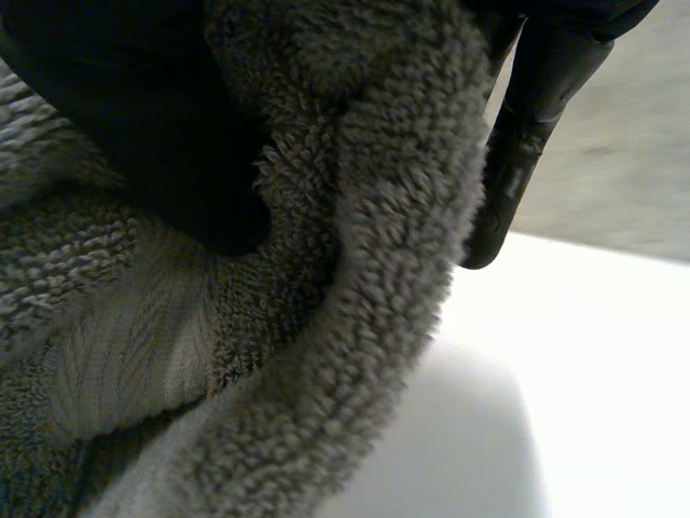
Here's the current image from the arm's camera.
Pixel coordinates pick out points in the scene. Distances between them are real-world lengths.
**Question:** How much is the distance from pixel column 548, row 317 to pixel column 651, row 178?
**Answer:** 30.6 cm.

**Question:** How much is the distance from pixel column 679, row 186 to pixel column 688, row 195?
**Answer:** 1.4 cm.

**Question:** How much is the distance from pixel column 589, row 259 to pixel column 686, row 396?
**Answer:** 25.3 cm.

